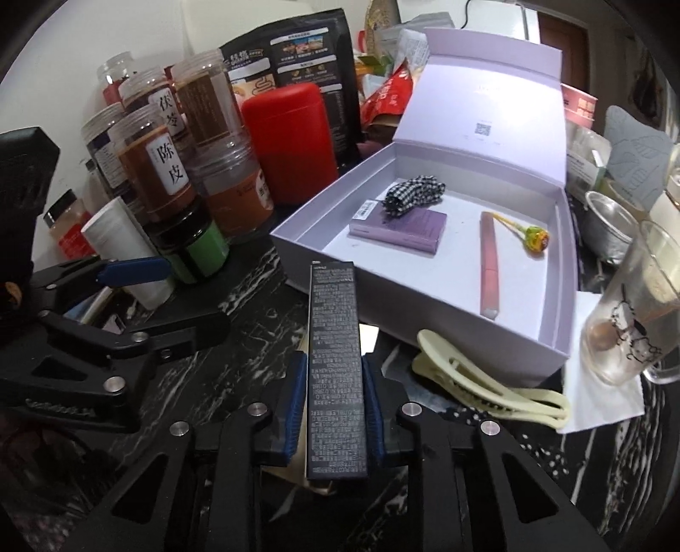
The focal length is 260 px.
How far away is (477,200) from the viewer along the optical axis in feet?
0.893

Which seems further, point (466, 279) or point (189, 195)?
point (189, 195)

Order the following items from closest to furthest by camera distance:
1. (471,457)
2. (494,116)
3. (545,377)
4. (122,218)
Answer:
(471,457) < (545,377) < (122,218) < (494,116)

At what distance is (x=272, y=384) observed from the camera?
0.310ft

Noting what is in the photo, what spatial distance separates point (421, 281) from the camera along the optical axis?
0.210 metres

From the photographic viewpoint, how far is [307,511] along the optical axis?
11.6 centimetres

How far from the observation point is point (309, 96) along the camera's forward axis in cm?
23.2

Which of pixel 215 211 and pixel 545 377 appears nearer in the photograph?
pixel 545 377

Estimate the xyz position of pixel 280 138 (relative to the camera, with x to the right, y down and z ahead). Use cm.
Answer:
(-6.1, -17.1, 25.5)

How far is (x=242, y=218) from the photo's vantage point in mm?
272

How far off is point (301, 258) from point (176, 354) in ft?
0.396

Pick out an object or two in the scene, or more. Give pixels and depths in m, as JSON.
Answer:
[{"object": "open lilac gift box", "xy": [556, 271], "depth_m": 0.163}, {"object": "slim black carton", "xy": [336, 360], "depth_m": 0.113}]

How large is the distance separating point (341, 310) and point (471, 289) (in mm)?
129

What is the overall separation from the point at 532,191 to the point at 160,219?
1.323 feet

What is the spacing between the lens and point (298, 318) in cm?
21.4

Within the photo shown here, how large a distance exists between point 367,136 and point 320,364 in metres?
0.372

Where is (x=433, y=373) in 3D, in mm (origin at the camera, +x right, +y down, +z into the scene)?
(62, 53, 150)

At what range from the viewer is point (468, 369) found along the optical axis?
0.451ft
